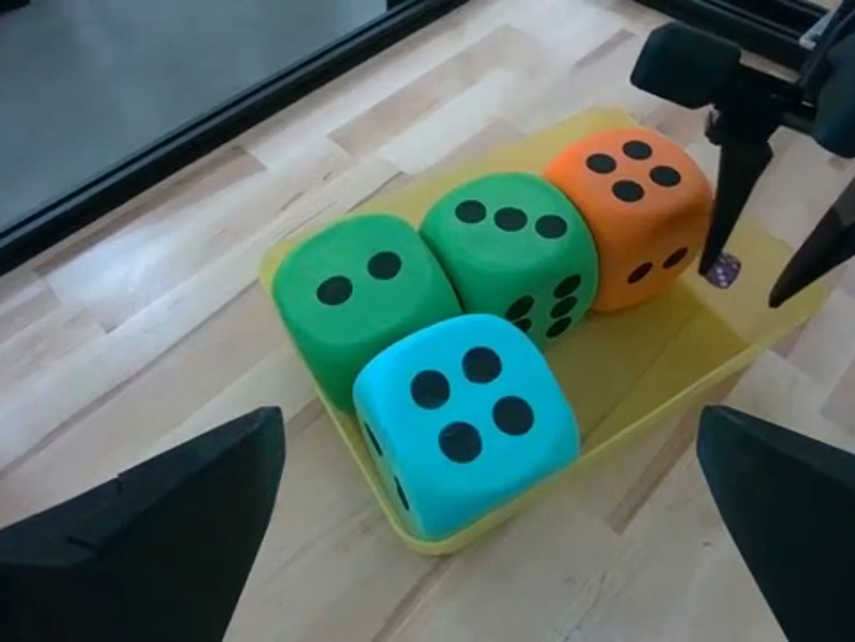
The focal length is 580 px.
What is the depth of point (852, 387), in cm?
33.7
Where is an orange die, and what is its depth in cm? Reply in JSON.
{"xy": [626, 175], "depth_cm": 31.8}
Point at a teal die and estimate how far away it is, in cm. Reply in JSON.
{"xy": [467, 421], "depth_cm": 23.5}
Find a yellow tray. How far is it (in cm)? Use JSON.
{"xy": [645, 355], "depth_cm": 35.0}
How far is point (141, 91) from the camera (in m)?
1.977
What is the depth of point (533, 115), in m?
0.472
